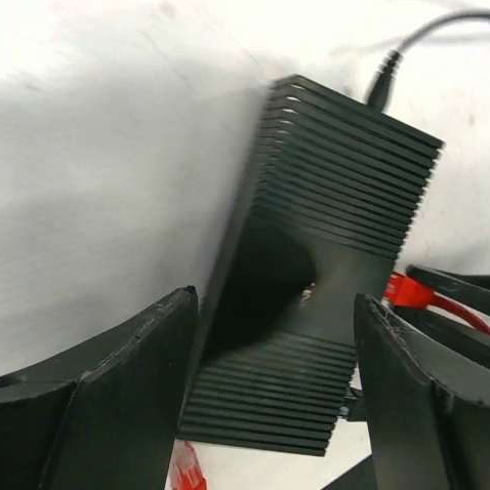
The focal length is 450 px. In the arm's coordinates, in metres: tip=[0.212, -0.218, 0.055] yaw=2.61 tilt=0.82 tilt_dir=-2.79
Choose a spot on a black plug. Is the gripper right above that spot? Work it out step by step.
Black plug: pixel (379, 89)
Spot straight below the gripper: (257, 289)
Offset right in the picture ~ 0.066 m
Offset up in the picture ~ 0.070 m
Picture right, in the arm's axes = (cos(yaw), sin(yaw)) = (cos(2.61), sin(2.61)) = (-0.862, 0.507)
Picture up, in the arm's axes = (-sin(yaw), cos(yaw)) = (-0.507, -0.862)
Move = offset right * picture right + offset up * picture up = 0.066 * (-0.862, 0.507) + 0.070 * (-0.507, -0.862) = (-0.092, -0.027) m
Target = tip + move = (0.212, -0.218) + (-0.092, -0.027) = (0.120, -0.245) m
Length of the move = sqrt((-0.092)**2 + (-0.027)**2) = 0.096 m
Lined up (within 0.02 m)? 0.096 >= 0.02, so no
